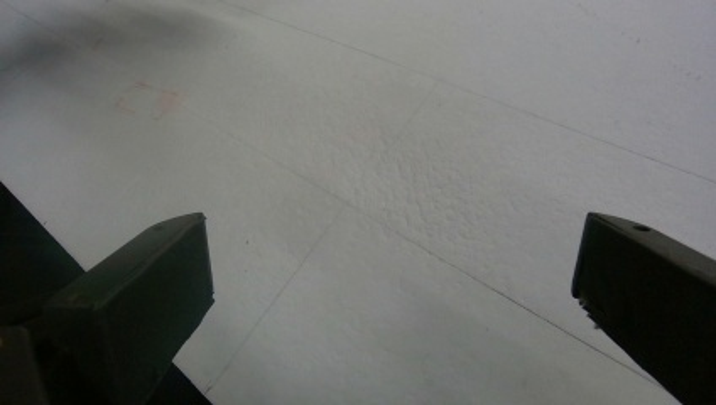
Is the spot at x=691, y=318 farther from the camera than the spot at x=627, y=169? No
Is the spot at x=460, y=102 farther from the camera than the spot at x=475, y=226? Yes
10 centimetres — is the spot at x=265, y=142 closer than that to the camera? No
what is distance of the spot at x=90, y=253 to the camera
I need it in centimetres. 20.8 centimetres
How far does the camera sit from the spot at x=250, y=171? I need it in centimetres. 21.1 centimetres
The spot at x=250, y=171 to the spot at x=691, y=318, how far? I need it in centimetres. 19.4 centimetres
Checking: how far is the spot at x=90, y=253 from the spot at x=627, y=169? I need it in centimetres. 28.6 centimetres
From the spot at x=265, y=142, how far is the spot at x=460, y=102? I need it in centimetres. 11.5 centimetres
